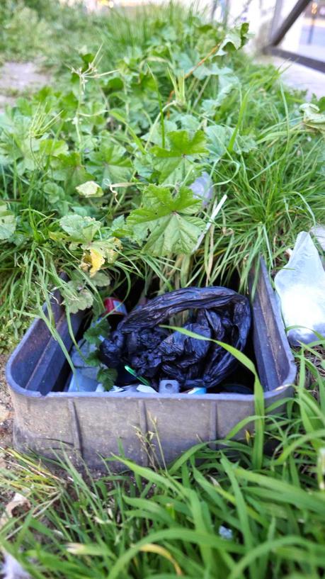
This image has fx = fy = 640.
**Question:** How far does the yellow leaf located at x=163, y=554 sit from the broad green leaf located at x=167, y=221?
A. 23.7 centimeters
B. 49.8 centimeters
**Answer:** B

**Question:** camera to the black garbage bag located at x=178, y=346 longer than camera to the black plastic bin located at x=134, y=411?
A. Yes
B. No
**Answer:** A

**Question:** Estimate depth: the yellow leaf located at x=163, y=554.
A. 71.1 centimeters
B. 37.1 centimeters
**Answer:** A

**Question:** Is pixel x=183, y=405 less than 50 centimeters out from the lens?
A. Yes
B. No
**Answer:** B

